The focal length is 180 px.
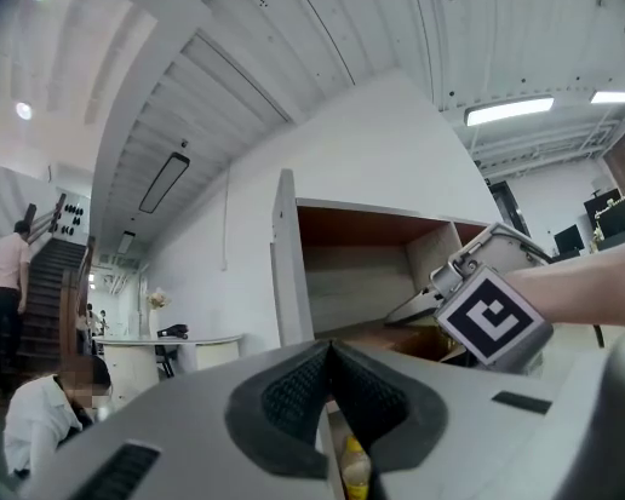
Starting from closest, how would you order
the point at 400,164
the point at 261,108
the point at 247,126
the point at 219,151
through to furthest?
the point at 400,164, the point at 261,108, the point at 247,126, the point at 219,151

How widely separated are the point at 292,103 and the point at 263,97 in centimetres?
32.5

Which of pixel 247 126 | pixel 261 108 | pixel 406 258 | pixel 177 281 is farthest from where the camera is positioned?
pixel 177 281

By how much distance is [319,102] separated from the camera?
1.391 m

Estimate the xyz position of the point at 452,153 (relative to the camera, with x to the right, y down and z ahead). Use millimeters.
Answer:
(753, -535, 766)

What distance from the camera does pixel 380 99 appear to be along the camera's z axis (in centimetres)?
106.9

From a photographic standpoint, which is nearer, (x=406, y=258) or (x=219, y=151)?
(x=406, y=258)

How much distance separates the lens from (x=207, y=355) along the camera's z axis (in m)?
1.030

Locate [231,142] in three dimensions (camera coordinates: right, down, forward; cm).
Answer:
(-85.5, -112.7, 168.7)

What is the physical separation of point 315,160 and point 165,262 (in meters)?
2.808

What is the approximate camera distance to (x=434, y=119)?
2.766ft

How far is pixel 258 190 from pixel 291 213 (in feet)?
4.829

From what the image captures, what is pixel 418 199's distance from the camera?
834 mm

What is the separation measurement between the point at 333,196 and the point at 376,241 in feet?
2.681

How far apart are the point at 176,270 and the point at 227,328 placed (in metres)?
1.415

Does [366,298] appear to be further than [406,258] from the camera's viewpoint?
No

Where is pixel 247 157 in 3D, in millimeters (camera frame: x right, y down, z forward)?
(-683, -958, 1749)

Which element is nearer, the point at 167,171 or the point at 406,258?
the point at 406,258

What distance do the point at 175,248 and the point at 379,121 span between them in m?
2.894

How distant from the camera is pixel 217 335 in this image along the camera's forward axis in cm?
146.3

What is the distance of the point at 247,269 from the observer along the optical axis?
1.388 m

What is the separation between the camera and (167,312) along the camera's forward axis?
217.8 cm

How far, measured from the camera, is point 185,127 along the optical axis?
4.530 ft
